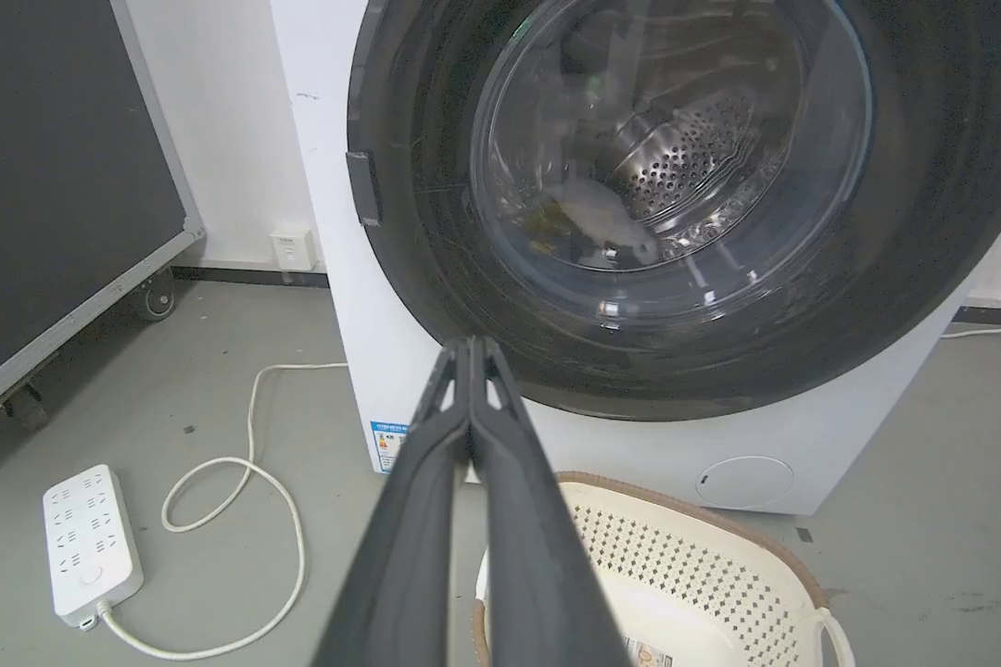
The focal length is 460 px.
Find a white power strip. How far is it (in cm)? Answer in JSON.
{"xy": [95, 563], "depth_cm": 57.7}
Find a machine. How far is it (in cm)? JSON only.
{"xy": [679, 191], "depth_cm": 41.2}
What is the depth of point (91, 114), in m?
0.817
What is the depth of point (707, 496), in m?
0.597
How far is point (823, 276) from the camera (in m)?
0.367
